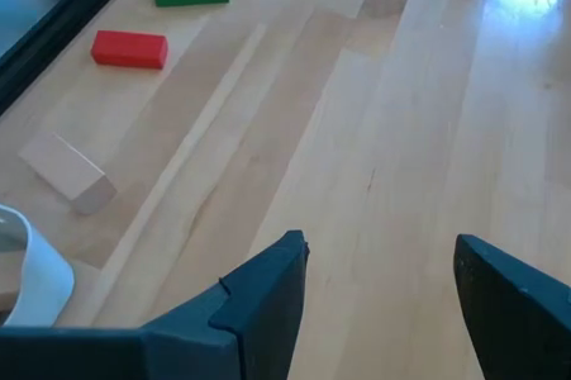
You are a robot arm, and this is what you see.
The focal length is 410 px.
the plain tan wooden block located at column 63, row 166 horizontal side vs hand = left
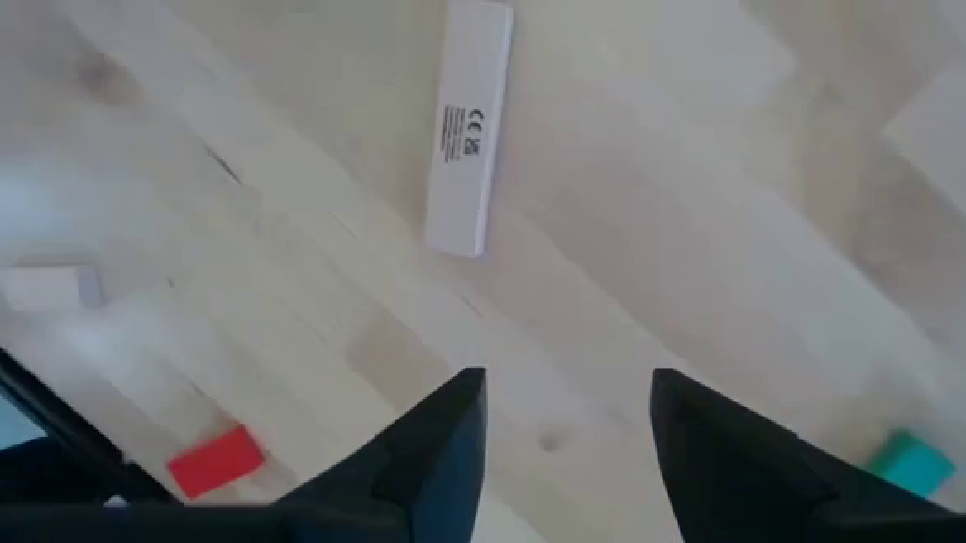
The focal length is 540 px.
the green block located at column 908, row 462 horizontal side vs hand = right
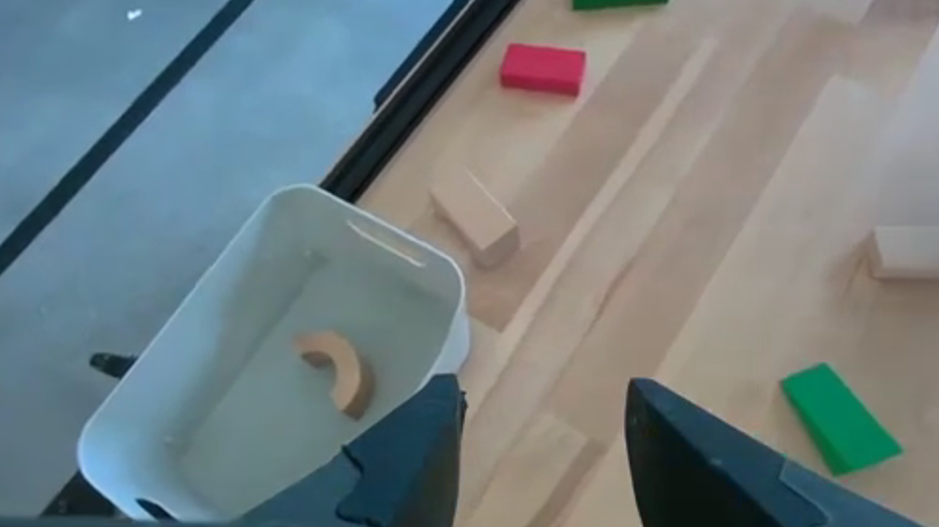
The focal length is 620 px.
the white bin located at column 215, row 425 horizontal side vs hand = left
